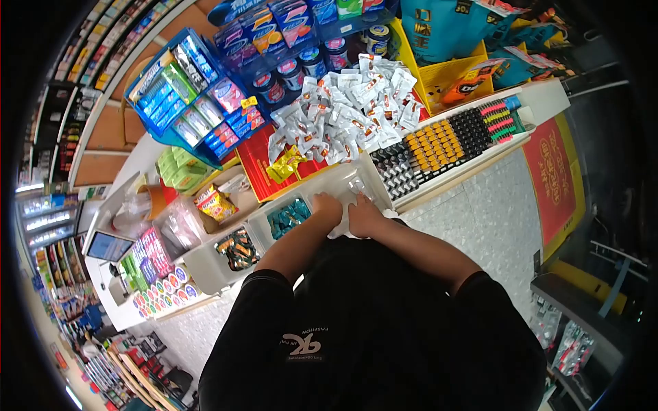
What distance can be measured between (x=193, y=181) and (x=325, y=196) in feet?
1.158

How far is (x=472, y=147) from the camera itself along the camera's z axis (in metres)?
0.397

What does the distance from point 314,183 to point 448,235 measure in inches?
42.66

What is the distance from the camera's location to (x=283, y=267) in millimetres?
331

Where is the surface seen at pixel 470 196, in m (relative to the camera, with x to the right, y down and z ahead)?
(0.934, -0.131, 1.254)

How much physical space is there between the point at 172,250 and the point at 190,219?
0.178 meters

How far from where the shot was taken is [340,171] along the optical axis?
2.179ft

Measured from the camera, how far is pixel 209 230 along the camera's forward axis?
0.508 m

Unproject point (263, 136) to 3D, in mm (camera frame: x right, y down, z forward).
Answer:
(-166, -176, 432)

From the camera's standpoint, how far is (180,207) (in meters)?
0.427

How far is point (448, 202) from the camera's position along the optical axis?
4.194 ft

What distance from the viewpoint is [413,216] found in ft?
4.302

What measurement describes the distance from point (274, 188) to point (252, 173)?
0.212 ft

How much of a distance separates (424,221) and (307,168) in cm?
109.7

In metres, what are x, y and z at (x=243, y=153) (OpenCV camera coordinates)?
(-0.218, -0.143, 0.441)

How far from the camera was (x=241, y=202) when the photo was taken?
0.558 meters

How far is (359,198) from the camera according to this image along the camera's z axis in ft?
1.835

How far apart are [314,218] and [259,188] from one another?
0.465ft
